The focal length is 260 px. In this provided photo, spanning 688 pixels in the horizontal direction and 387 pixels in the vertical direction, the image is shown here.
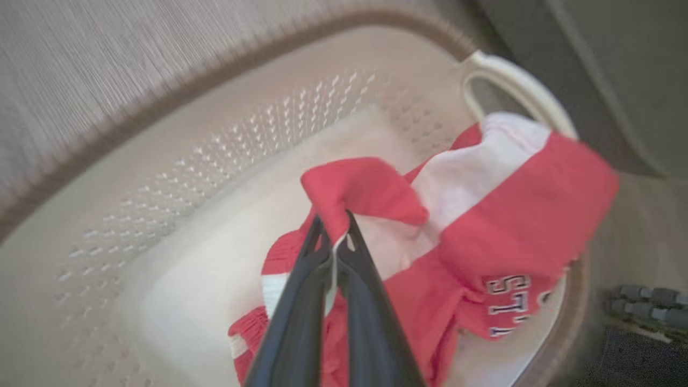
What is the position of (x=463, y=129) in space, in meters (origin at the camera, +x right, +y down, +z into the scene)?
(0.084, -0.038, 0.181)

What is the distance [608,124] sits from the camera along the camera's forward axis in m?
0.241

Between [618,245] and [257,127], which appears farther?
[618,245]

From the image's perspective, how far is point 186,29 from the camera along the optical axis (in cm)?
26.8

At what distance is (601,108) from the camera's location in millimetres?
236

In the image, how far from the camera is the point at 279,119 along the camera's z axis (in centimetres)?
16.8

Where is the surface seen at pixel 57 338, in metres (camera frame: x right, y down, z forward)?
(-0.143, 0.078, 0.122)

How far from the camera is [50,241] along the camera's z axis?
4.26 inches

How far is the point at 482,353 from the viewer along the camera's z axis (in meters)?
0.170

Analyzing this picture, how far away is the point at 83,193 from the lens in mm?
107

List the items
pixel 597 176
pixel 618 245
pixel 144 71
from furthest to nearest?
pixel 618 245 > pixel 144 71 > pixel 597 176

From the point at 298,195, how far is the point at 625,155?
0.322 m

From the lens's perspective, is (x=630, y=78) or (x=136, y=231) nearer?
(x=136, y=231)

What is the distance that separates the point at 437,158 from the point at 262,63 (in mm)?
118

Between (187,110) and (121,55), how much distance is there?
0.755ft

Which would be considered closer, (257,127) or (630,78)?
(257,127)

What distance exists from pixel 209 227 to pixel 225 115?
10.9cm

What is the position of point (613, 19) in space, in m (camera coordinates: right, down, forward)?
(0.212, -0.129, 0.189)

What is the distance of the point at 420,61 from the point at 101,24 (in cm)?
31.6

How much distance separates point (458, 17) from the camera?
1.104ft

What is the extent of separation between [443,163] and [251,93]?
0.397 feet

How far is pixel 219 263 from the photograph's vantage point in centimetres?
20.4

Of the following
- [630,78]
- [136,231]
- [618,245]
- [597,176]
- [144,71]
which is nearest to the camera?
[597,176]
